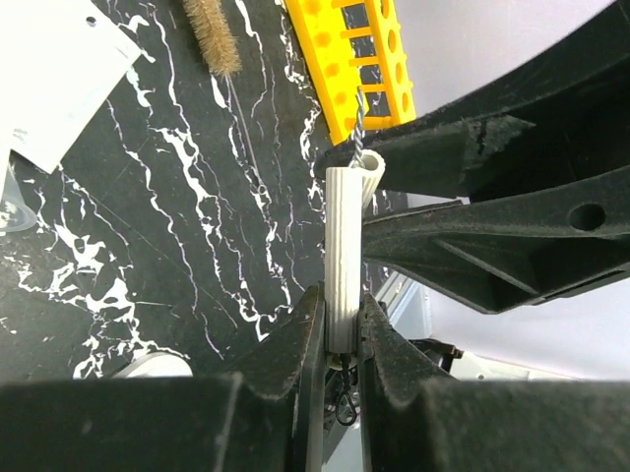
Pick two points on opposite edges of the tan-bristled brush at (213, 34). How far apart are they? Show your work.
Physical span ≈ 2.5 cm
Edge pixels: (198, 40), (229, 28)
Span in the image = √((229 - 198)² + (40 - 28)²) = 33 px
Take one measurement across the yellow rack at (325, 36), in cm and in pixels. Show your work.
Physical span ≈ 9.8 cm
Edge pixels: (310, 72), (401, 44)
Span in the image = √((401 - 310)² + (72 - 44)²) = 95 px
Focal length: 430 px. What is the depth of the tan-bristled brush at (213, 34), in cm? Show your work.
Distance = focal length × physical span / span in the image = 430 × 2.5 / 33 = 32.6 cm
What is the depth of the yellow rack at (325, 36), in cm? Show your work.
Distance = focal length × physical span / span in the image = 430 × 9.8 / 95 = 44.4 cm
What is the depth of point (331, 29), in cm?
44.8
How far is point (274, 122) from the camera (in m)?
0.407
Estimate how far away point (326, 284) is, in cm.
12.6
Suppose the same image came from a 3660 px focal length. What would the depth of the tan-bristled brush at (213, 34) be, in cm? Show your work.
Distance = focal length × physical span / span in the image = 3660 × 2.5 / 33 = 277.3 cm
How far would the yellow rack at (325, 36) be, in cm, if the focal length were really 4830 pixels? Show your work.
Distance = focal length × physical span / span in the image = 4830 × 9.8 / 95 = 498.3 cm
